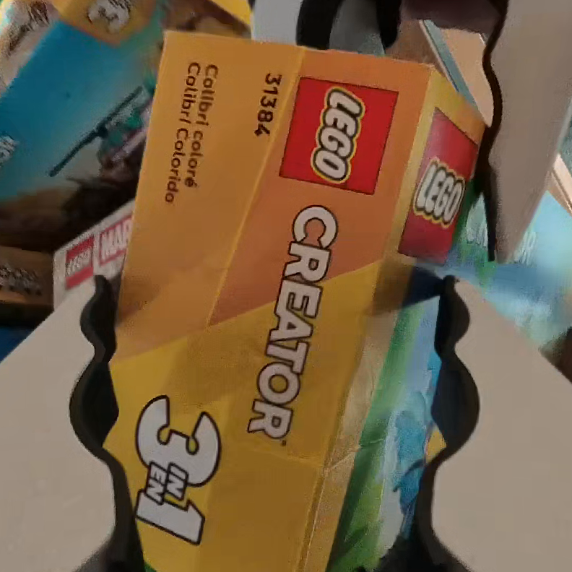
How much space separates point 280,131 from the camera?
12.5cm

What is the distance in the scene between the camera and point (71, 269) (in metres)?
0.37

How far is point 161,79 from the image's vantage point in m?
0.14

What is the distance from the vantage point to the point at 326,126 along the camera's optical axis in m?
0.12

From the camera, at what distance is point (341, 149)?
0.12 m

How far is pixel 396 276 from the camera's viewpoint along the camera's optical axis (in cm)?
12.6

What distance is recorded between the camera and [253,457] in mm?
124

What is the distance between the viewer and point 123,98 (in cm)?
38.8

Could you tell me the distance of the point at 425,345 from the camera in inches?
5.98

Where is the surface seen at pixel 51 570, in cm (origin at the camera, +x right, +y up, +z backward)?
(-2.7, -3.3, -6.4)
